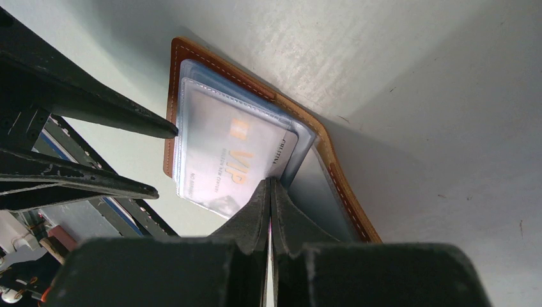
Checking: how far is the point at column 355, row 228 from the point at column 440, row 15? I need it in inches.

3.8in

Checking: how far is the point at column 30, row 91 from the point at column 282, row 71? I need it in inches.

4.6in

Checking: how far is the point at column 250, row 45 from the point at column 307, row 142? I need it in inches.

1.9in

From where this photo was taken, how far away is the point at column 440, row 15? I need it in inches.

3.1in

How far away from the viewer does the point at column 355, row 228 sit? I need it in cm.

13.7cm

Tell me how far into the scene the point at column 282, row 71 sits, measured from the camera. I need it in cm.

11.5cm

